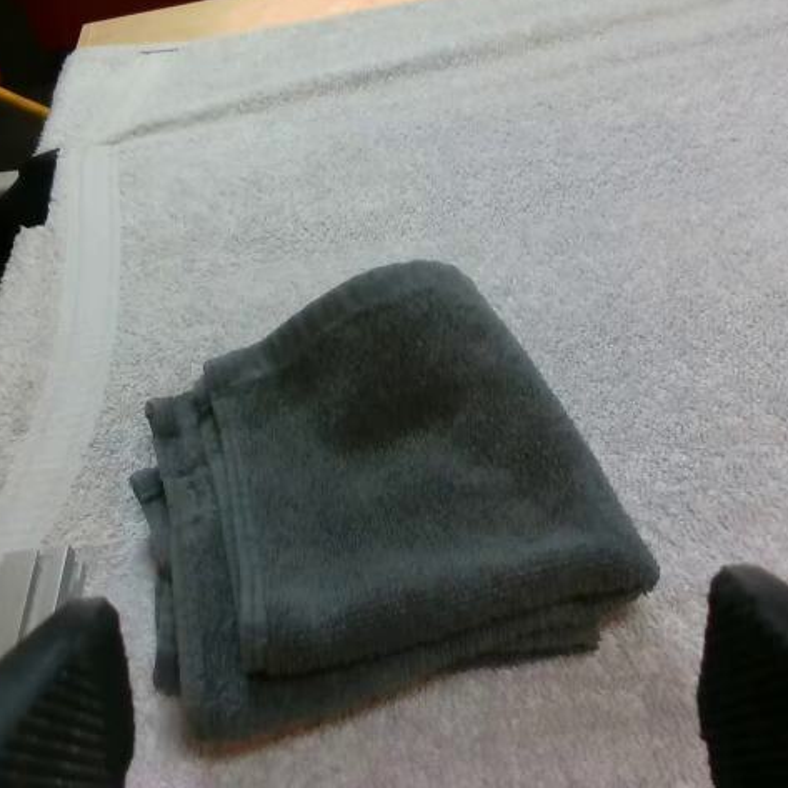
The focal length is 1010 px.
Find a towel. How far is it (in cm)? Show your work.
Pixel: (392, 513)
Edges: (159, 645), (562, 408)
Apparent size = sqrt((562 - 159)^2 + (645 - 408)^2) = 468 px
Real size ≈ 15.8 cm
Distance from the camera = focal length * real size / apparent size = 1010 * 15.8 / 468 = 34.1 cm
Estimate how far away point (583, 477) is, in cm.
32.4
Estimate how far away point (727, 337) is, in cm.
40.1
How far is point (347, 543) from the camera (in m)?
0.327
